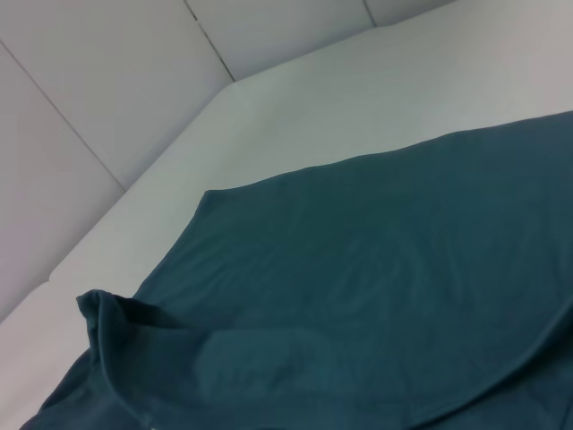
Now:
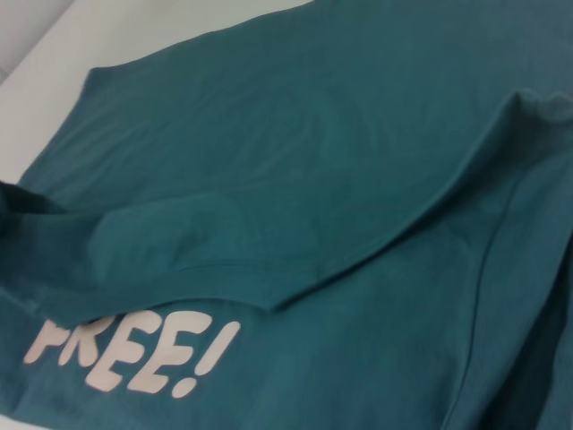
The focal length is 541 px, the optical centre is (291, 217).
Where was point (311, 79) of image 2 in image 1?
[401, 222]
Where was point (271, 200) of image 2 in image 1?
[362, 338]
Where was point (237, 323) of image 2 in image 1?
out of view
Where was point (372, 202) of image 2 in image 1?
[456, 354]
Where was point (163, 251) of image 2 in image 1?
[262, 376]
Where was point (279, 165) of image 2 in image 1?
[370, 304]
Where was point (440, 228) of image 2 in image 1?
[520, 390]
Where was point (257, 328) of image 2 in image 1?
out of view
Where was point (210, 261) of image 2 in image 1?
[305, 392]
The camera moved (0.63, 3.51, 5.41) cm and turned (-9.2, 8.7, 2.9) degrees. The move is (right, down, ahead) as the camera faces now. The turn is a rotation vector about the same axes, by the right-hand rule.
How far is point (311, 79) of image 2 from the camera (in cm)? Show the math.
Match in image 1: (401, 222)
Lens distortion: small
With the camera's turn undone = (401, 222) rotated by (9.2, -8.7, -2.9) degrees = (316, 132)
Shift in y = 132 - 79 = 53 px
Pixels from centre = 132 - 217 = -85 px
Depth = (focal length · move down - pixels from centre · move ahead) / shift = (541 · 3.51 - (-85) · 5.41) / 53 = (1898.91 - (-459.85)) / 53 = 2358.76 / 53 = 44.5 cm
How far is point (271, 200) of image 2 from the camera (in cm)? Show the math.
Match in image 1: (362, 338)
Lens distortion: small
With the camera's turn undone = (362, 338) rotated by (9.2, -8.7, -2.9) degrees = (282, 247)
Shift in y = 247 - 200 = 47 px
Pixels from centre = 247 - 217 = 30 px
Depth = (focal length · move down - pixels from centre · move ahead) / shift = (541 · 3.51 - 30 · 5.41) / 47 = (1898.91 - 162.3) / 47 = 1736.61 / 47 = 36.9 cm
